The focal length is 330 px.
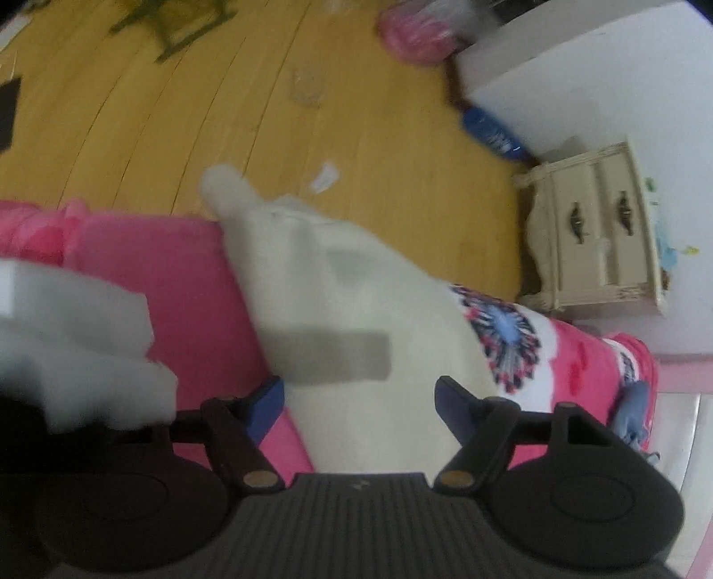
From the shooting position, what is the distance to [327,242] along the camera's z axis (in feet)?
0.66

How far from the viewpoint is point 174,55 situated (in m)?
0.58

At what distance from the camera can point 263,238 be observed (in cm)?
17.4

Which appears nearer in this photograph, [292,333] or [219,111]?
[292,333]

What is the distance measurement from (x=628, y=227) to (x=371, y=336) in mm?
1017

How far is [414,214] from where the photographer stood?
89.4 cm

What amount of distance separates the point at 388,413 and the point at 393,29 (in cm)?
118.0

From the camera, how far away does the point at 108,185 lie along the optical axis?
530mm

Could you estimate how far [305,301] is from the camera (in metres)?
0.18

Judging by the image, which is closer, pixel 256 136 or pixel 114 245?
pixel 114 245

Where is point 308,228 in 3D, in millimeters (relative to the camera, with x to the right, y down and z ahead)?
(-30, -46, 193)

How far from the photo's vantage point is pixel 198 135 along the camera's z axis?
24.55 inches

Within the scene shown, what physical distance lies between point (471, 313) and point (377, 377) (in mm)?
114

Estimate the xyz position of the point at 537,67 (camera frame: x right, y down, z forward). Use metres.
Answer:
(0.564, -0.755, 0.733)

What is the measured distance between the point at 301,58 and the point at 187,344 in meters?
0.93

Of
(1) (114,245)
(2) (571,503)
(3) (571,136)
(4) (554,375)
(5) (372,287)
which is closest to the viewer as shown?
(2) (571,503)

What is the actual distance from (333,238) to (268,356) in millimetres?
84

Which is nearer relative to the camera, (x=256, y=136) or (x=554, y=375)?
(x=554, y=375)

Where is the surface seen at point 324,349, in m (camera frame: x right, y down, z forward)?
(-0.018, 0.024, 0.179)

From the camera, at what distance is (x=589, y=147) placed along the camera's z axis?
96.2 centimetres

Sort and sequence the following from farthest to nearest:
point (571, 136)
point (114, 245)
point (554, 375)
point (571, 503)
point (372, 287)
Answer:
point (571, 136) > point (554, 375) > point (372, 287) > point (114, 245) > point (571, 503)

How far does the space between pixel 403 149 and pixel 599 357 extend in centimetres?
74.8

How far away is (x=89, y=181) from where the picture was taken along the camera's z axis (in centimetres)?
50.5
